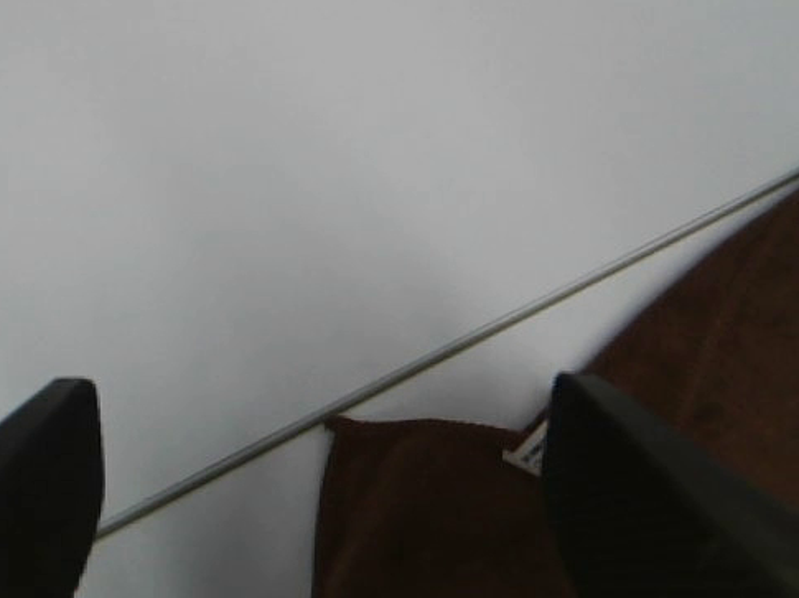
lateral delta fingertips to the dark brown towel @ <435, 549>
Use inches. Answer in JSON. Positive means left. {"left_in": -1.2}
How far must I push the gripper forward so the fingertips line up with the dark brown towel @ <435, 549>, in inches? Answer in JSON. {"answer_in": 2.8}
